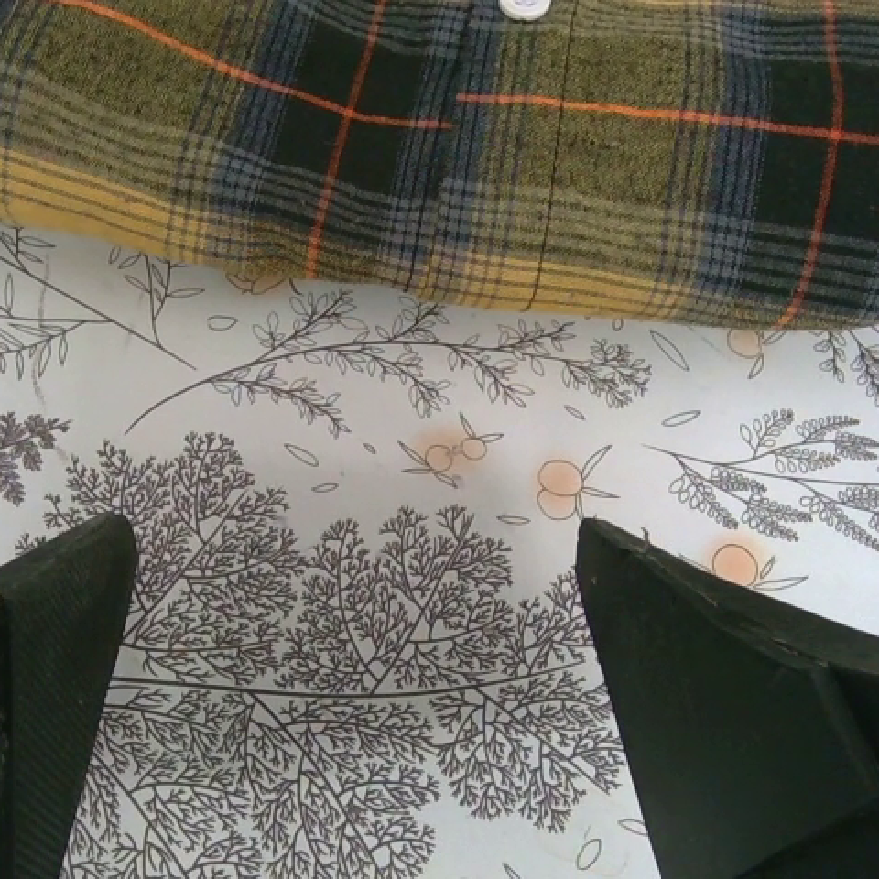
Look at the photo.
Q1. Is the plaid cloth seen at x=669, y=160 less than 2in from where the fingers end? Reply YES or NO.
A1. NO

